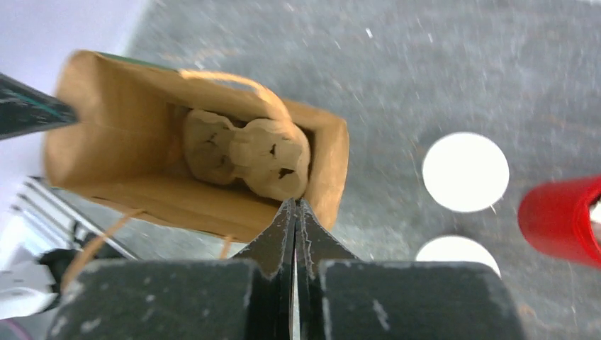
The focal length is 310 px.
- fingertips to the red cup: 345 mm
